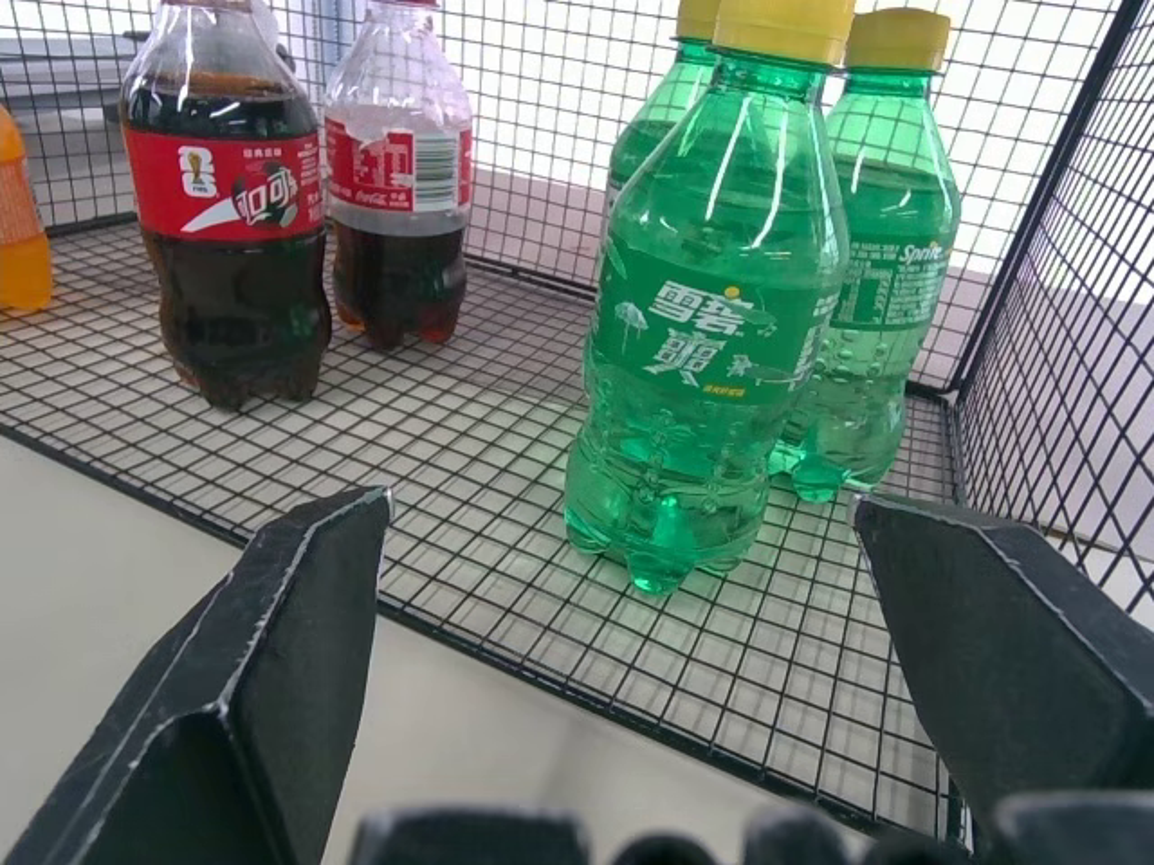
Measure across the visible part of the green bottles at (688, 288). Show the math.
Real size: about 6.2 cm
Opposite edges: (600, 273), (831, 313)
Apparent size = sqrt((831 - 600)^2 + (313 - 273)^2) = 234 px
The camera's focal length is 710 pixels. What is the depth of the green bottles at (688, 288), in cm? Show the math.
Depth = focal length * real size / apparent size = 710 * 6.2 / 234 = 18.8 cm
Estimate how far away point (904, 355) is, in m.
0.269
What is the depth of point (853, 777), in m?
0.181
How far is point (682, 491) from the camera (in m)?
0.212
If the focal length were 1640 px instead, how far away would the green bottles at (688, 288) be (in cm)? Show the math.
Depth = focal length * real size / apparent size = 1640 * 6.2 / 234 = 43.5 cm
